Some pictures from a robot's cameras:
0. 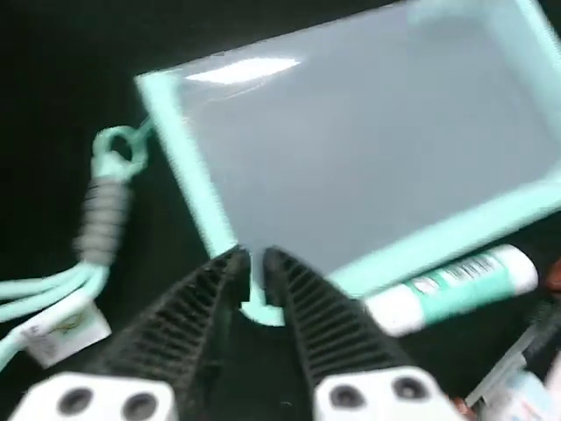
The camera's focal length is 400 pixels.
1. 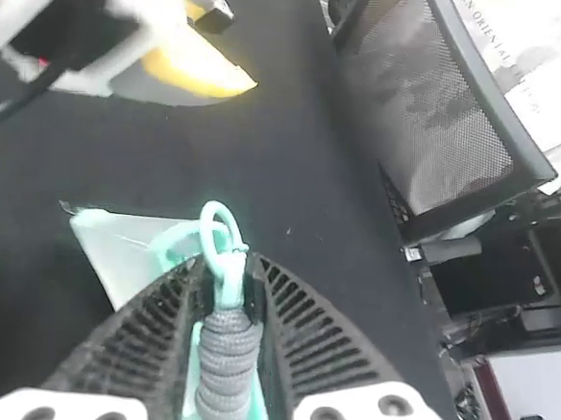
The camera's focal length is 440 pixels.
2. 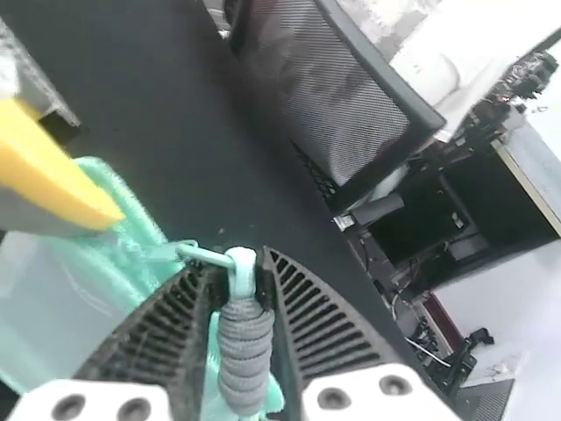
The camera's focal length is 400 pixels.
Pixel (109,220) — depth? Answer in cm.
12.6 cm
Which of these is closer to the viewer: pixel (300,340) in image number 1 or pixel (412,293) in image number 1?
pixel (300,340) in image number 1
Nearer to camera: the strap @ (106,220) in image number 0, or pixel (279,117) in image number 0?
the strap @ (106,220) in image number 0
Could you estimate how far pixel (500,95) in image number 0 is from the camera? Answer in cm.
22.6 cm
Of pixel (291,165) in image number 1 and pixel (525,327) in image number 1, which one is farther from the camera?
pixel (525,327) in image number 1
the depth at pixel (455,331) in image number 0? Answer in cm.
18.8 cm
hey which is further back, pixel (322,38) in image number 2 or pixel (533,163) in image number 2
pixel (533,163) in image number 2
